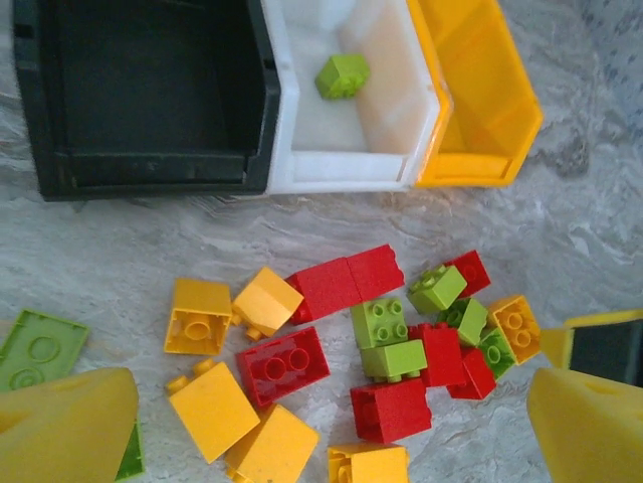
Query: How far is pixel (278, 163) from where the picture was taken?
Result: 0.244 m
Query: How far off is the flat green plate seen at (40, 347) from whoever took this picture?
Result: 0.198 m
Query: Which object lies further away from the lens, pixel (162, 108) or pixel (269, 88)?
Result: Pixel (162, 108)
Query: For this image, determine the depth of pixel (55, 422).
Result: 0.068 m
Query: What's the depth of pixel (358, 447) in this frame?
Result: 0.246 m
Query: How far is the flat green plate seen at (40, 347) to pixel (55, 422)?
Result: 0.164 m
